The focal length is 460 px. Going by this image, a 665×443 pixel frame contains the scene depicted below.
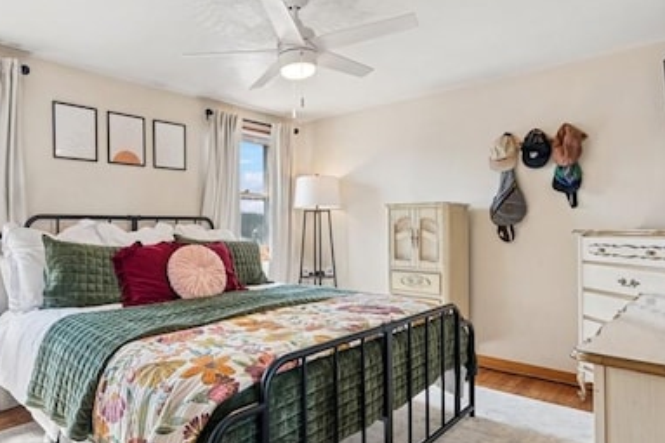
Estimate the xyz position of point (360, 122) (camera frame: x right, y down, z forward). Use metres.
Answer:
(0.25, -1.04, 5.01)

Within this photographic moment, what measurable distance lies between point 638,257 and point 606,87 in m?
1.33

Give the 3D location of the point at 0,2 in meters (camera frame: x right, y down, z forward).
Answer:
(-1.80, -1.19, 2.25)

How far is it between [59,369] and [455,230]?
3.21m

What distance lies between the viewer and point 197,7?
2469 mm

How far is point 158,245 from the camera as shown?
2883 mm

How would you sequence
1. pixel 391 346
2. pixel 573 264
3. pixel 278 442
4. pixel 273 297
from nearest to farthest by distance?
1. pixel 278 442
2. pixel 391 346
3. pixel 273 297
4. pixel 573 264

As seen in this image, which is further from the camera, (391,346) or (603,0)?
(603,0)

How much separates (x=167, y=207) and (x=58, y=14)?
181 cm

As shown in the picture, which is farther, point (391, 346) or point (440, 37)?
point (440, 37)

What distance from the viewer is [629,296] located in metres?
3.17

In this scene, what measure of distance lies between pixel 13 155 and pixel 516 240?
12.7 feet

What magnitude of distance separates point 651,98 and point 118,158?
3850 millimetres

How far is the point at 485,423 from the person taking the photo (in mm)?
2988

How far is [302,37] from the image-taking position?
7.38 ft

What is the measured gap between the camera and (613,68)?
12.2 ft

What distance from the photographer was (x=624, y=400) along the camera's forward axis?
44.3 inches

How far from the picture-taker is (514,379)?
12.9 ft

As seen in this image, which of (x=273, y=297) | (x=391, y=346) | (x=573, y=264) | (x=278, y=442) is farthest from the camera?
(x=573, y=264)

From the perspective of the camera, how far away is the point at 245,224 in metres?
4.81

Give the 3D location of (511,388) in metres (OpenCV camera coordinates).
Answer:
(1.27, 1.23, 3.72)

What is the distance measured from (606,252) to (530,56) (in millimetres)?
1477

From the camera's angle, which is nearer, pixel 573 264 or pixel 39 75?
pixel 39 75
